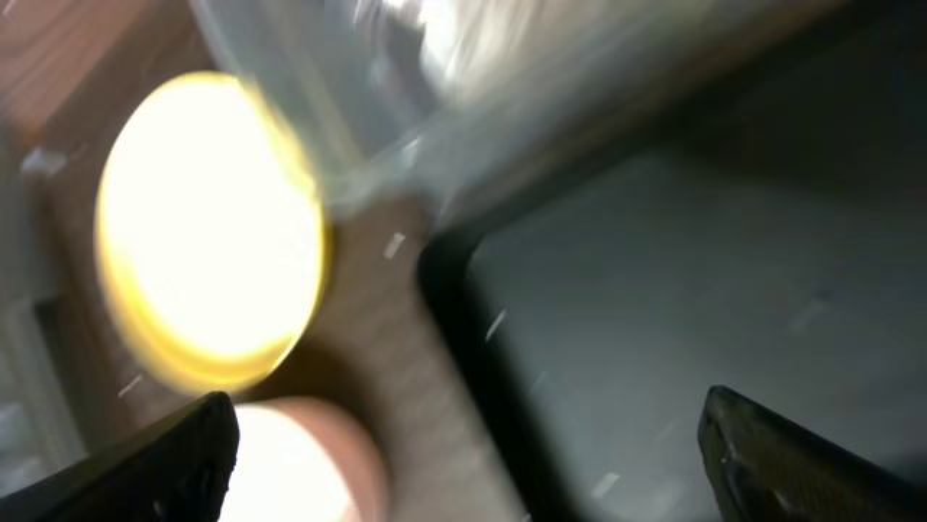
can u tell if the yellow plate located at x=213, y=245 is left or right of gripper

left

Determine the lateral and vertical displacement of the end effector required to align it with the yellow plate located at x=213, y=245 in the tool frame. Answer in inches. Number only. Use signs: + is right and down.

[-6.2, 1.8]

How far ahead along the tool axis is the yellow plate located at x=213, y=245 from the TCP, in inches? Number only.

7.9

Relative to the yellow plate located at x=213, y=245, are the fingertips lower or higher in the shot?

lower

